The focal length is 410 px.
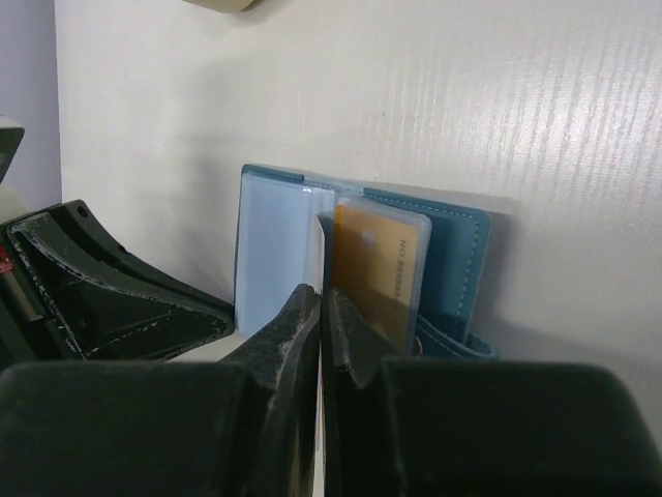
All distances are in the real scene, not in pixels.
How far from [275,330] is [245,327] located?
132 millimetres

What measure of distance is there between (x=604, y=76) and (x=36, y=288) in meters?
0.245

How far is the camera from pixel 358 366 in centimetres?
7.6

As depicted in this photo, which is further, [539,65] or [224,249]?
[224,249]

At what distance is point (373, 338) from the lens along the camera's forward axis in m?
0.093

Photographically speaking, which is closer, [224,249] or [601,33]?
[601,33]

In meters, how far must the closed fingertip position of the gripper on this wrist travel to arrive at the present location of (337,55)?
0.109

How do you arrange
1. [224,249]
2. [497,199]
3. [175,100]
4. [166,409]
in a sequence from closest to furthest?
[166,409] → [497,199] → [224,249] → [175,100]

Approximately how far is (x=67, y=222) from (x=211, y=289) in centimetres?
9.4

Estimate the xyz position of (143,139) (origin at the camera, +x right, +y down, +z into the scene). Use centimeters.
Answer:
(-15.6, -8.9, 33.6)

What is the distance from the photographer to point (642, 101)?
0.110m

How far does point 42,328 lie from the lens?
20.0 centimetres

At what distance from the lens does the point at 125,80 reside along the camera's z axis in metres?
0.354

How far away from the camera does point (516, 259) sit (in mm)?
136

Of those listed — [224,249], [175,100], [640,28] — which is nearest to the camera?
[640,28]

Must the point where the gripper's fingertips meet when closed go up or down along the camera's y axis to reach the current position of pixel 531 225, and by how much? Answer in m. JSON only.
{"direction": "up", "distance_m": 0.026}

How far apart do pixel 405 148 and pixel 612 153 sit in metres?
0.069

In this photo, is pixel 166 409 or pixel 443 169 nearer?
pixel 166 409

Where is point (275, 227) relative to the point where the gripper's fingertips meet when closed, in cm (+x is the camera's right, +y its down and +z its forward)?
(-2.4, -2.8, 4.9)

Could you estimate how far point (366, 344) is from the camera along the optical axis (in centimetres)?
8.9

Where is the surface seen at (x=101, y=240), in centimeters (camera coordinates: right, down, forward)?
(-13.1, -0.4, 23.2)

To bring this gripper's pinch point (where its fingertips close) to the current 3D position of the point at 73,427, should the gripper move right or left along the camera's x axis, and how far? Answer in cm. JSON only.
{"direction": "left", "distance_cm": 1.7}

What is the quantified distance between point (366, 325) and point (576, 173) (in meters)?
0.080

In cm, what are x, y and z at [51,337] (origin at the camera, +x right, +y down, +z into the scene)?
(-14.0, 4.5, 20.2)

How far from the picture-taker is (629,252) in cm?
11.5

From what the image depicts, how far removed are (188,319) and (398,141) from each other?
0.484 ft

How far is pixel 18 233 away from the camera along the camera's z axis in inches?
7.44
